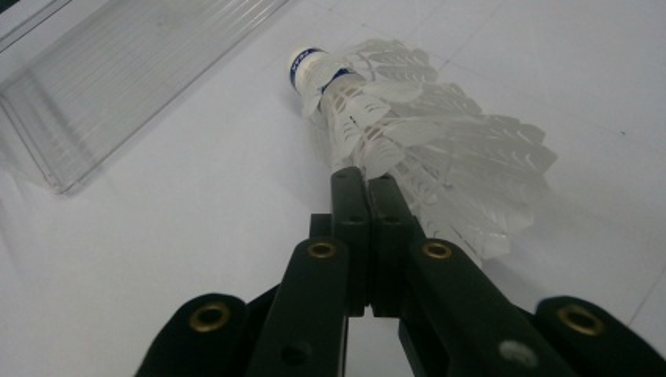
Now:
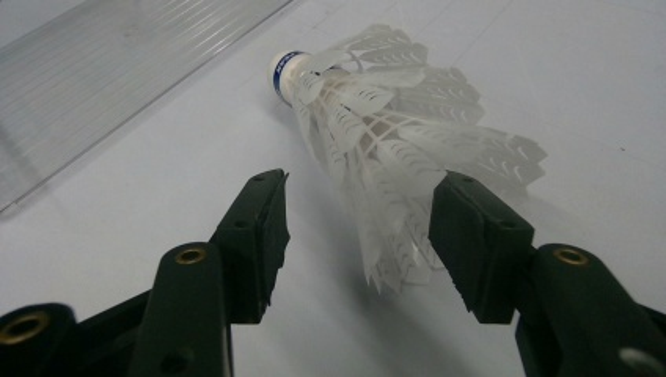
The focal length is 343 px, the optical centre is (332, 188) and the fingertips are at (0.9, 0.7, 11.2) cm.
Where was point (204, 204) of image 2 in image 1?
[230, 184]
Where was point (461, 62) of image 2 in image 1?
[464, 51]
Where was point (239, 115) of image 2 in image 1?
[259, 101]
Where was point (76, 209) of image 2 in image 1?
[125, 187]
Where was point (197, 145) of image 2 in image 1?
[222, 130]
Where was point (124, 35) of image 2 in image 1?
[158, 24]
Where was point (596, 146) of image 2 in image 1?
[596, 131]
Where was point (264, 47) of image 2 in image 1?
[283, 32]
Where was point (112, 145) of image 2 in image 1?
[151, 130]
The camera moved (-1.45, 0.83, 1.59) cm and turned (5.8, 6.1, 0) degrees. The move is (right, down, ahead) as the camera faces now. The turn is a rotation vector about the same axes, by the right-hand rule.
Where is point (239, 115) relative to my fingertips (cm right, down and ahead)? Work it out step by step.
In image 1: (259, 101)
Lens distortion: small
Corrected for the turn = (259, 101) rotated by (-5.8, -6.1, 0) degrees = (222, 135)
Disparity in y = 135 − 115 = 20 px
Pixels from centre = 135 − 188 = -53 px
Depth = (focal length × move down − pixels from centre × move ahead) / disparity = (343 × 0.83 − (-53) × 1.59) / 20 = (284.69 − (-84.27)) / 20 = 368.96 / 20 = 18.4 cm
Right of the camera = (x − centre x) × depth / focal length = (239 − 332) × 18.4 / 343 = -5.0 cm
Down from the camera = (y − centre y) × depth / focal length = (115 − 188) × 18.4 / 343 = -3.9 cm
Offset = (right, down, depth) − fingertips = (-5.0, -3.9, 18.4) − (0.9, 0.7, 11.2) = (-5.9, -4.6, 7.2) cm
Between the fingers? no
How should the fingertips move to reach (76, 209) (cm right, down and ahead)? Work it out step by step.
In image 1: (125, 187)
Lens distortion: small
Corrected for the turn = (125, 187) rotated by (-5.8, -6.1, 0) degrees = (70, 223)
Disparity in y = 223 − 209 = 14 px
Pixels from centre = 223 − 188 = 35 px
Depth = (focal length × move down − pixels from centre × move ahead) / disparity = (343 × 0.83 − 35 × 1.59) / 14 = (284.69 − 55.65) / 14 = 229.04 / 14 = 16.4 cm
Right of the camera ≈ -12.4 cm
Down from the camera ≈ 1.0 cm
Offset = (right, down, depth) − fingertips = (-12.4, 1.0, 16.4) − (0.9, 0.7, 11.2) = (-13.3, 0.3, 5.2) cm
Between the fingers? no
